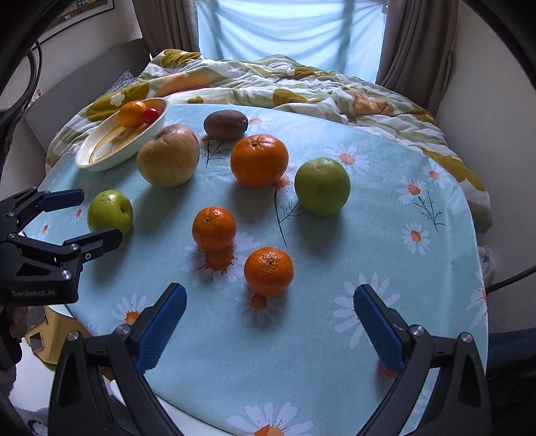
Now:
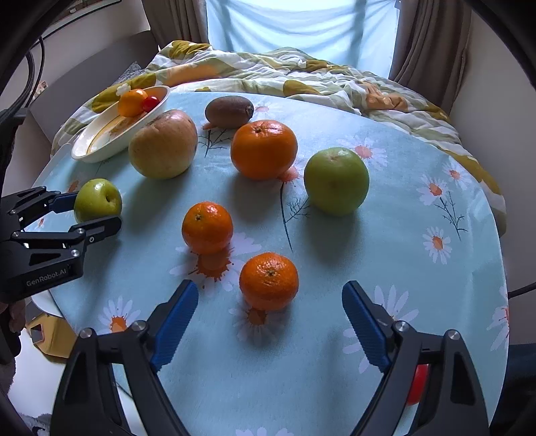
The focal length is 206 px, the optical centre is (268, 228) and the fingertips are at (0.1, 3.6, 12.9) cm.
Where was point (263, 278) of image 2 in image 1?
[265, 266]
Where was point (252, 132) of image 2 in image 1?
[250, 146]
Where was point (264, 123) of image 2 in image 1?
[260, 137]
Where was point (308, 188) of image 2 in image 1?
[298, 193]
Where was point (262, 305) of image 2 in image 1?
[264, 290]
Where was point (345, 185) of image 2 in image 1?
[330, 190]
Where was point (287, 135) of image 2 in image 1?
[280, 148]
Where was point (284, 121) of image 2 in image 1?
[276, 133]
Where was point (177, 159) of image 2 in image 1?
[184, 170]
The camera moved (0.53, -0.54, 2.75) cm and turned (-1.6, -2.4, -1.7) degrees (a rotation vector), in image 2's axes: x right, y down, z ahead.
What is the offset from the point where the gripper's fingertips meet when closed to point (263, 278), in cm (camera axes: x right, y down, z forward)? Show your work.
In image 1: (265, 266)
Lens distortion: small
With the camera's turn undone = (265, 266) rotated by (1.6, 2.4, 1.7) degrees = (273, 260)
Disparity in y = 260 - 278 = -18 px
Pixels from centre = 260 - 228 = 32 px
Depth = (focal length * move down - pixels from centre * move ahead) / disparity = (206 * (-0.54) - 32 * 2.75) / (-18) = (-111.24 - 88) / (-18) = -199.24 / (-18) = 11.1 cm
Right of the camera = (x - centre x) * depth / focal length = (263 - 268) * 11.1 / 206 = -0.3 cm
Down from the camera = (y - centre y) * depth / focal length = (278 - 228) * 11.1 / 206 = 2.7 cm
From the fingertips = (right, down, depth) - fingertips = (-0.3, 2.7, 11.1) - (0.1, 3.6, 12.9) = (-0.4, -0.9, -1.8) cm
Is that point where the fingertips would close? maybe
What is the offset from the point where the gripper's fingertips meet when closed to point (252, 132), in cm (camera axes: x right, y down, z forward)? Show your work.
In image 1: (250, 146)
Lens distortion: small
With the camera's turn undone = (250, 146) rotated by (1.6, 2.4, 1.7) degrees = (261, 139)
Disparity in x = 261 - 252 = 9 px, too small to triangulate
Depth ≈ 15.4 cm
Right of the camera ≈ -1.3 cm
Down from the camera ≈ -7.8 cm
From the fingertips = (right, down, depth) - fingertips = (-1.3, -7.8, 15.4) - (0.1, 3.6, 12.9) = (-1.4, -11.4, 2.5) cm
Is that point where the fingertips would close? no
